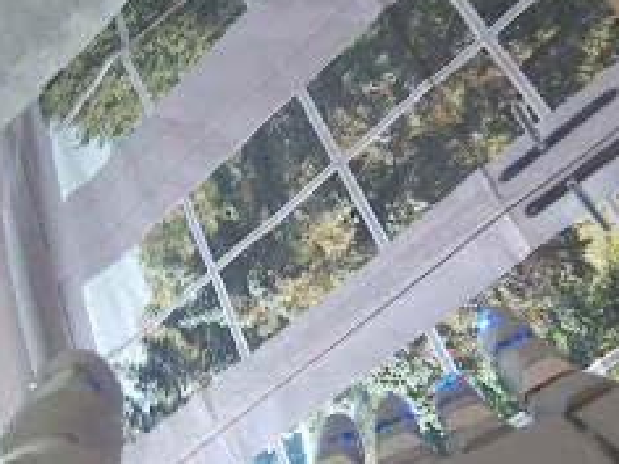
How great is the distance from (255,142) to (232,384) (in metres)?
0.27

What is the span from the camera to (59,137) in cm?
98.9

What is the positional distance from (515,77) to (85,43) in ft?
2.33

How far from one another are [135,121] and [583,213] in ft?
2.06

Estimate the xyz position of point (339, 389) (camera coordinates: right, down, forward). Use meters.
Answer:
(0.033, 0.150, 0.590)

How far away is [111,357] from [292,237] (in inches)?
11.32

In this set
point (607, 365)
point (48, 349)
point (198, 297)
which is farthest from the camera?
point (48, 349)

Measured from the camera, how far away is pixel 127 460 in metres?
0.70

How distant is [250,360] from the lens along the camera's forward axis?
2.162 ft

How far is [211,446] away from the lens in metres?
0.65

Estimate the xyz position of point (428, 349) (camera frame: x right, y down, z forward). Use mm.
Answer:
(118, 107, 554)

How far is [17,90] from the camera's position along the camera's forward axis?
42.50 inches

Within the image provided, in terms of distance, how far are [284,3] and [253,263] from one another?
1.033 feet

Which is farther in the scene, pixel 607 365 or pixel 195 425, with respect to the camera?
pixel 195 425

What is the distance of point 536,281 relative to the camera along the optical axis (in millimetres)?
521

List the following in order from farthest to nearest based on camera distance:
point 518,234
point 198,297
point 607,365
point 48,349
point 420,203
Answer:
point 48,349
point 198,297
point 420,203
point 518,234
point 607,365

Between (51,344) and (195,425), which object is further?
(51,344)

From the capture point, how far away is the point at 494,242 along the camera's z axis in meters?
0.55

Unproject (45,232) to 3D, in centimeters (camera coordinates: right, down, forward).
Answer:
(-38.1, 0.9, 92.9)

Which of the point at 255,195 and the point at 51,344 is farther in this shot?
the point at 51,344

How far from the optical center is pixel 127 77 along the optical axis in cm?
93.0

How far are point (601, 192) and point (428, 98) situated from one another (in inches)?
8.28

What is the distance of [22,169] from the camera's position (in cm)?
100.9
